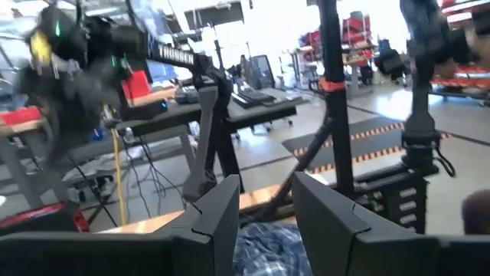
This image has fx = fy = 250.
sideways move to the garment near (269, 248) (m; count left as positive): -0.03
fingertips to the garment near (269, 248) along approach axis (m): 0.24
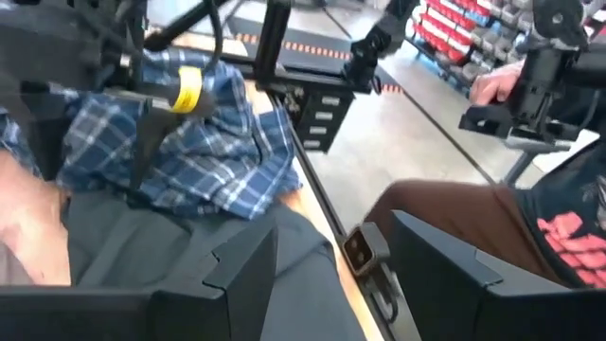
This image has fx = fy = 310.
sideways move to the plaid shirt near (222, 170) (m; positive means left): 0.10
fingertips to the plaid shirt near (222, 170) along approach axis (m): 0.22
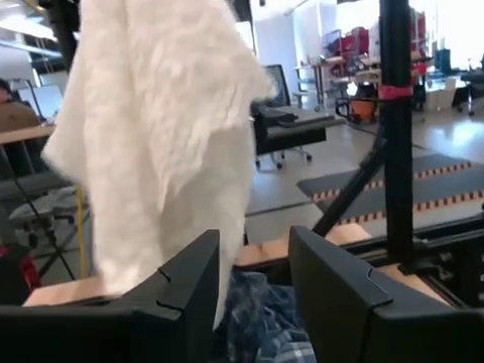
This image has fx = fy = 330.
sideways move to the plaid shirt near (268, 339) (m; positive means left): -0.03
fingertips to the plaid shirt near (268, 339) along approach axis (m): 0.17
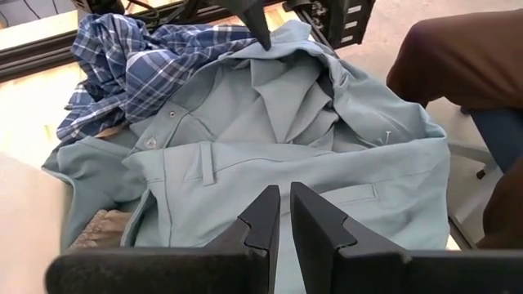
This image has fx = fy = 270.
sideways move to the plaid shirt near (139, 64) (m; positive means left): 0.15
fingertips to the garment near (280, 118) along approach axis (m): 0.20
